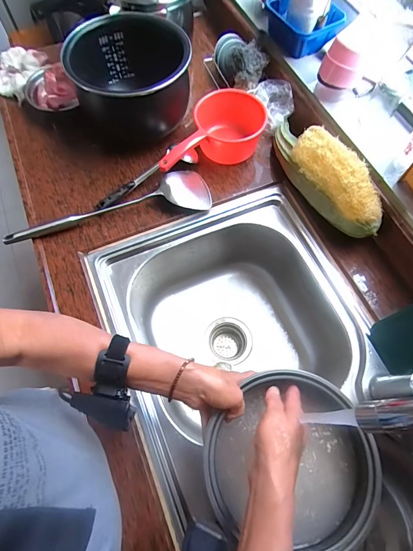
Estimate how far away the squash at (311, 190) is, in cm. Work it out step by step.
Edges: (274, 135), (375, 235)
Actual size ≈ 25.8 cm
Apparent size = √((375 − 274)² + (235 − 135)²) = 142 px
Focal length ≈ 320 px
Depth = focal length × actual size / apparent size = 320 × 25.8 / 142 = 58.1 cm
